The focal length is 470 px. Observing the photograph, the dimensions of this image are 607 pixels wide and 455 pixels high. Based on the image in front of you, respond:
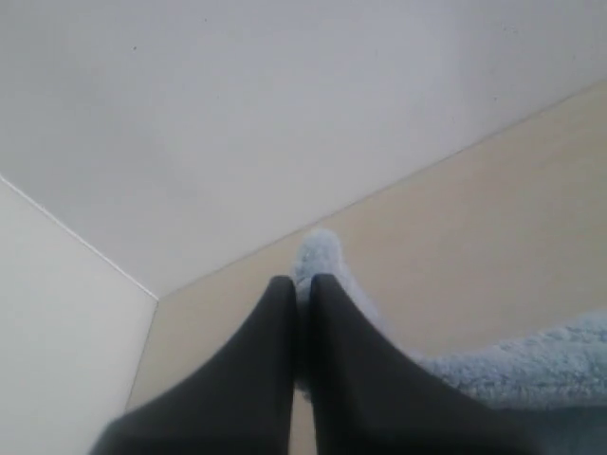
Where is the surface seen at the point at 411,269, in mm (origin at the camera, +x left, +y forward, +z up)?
(-127, 541, -73)

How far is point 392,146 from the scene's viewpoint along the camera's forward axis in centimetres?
61.4

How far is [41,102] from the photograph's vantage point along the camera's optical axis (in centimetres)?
55.7

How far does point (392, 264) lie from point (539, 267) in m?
0.16

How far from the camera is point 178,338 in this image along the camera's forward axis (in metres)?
0.70

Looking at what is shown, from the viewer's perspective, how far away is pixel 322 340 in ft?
0.29

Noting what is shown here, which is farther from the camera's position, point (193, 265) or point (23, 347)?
point (193, 265)

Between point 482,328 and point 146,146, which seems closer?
point 482,328

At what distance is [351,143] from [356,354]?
545mm

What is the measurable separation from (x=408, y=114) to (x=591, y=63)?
8.36 inches

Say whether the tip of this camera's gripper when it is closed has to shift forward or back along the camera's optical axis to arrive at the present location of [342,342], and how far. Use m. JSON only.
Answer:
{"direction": "back", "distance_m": 0.038}

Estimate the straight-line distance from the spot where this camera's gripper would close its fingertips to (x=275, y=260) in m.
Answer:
0.59

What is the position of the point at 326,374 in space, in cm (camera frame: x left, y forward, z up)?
(-0.4, 8.0, -2.9)

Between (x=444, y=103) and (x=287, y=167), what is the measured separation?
0.704ft

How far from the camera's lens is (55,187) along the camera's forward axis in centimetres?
64.3

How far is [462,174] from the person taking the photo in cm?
60.5

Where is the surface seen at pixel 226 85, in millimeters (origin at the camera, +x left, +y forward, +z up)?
(89, 550, 142)

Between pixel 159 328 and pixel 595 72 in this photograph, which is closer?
pixel 595 72

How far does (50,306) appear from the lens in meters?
0.62

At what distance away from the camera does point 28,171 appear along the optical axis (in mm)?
622

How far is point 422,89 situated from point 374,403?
54.2cm

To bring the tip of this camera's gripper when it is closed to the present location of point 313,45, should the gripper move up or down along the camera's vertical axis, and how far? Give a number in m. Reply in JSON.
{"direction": "up", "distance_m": 0.210}

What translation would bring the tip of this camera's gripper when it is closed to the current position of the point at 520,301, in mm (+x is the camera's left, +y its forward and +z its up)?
(-200, 316, -57)

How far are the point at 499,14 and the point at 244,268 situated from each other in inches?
19.20

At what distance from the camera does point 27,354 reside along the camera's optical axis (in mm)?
564
